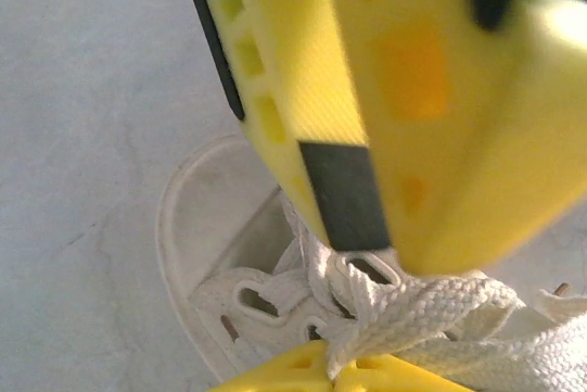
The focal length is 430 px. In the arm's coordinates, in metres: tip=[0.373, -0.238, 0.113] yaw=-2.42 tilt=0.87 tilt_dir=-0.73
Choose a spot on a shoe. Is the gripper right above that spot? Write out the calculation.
Shoe: pixel (256, 291)
Spot straight below the gripper: (366, 378)
Error right in the picture ≈ -0.032 m
Error up in the picture ≈ 0.027 m
Picture right, in the arm's axes = (cos(yaw), sin(yaw)) = (cos(-2.42), sin(-2.42)) = (-0.751, -0.661)
Picture up, in the arm's axes = (-sin(yaw), cos(yaw)) = (0.661, -0.751)
Move = error right × picture right + error up × picture up = -0.032 × (-0.751, -0.661) + 0.027 × (0.661, -0.751) = (0.042, 0.001) m
Target = tip + move = (0.373, -0.238) + (0.042, 0.001) = (0.415, -0.237) m
Distance to move = √(0.042² + 0.001²) = 0.042 m
Lined up (within 0.02 m)? 0.042 ≥ 0.02, so no
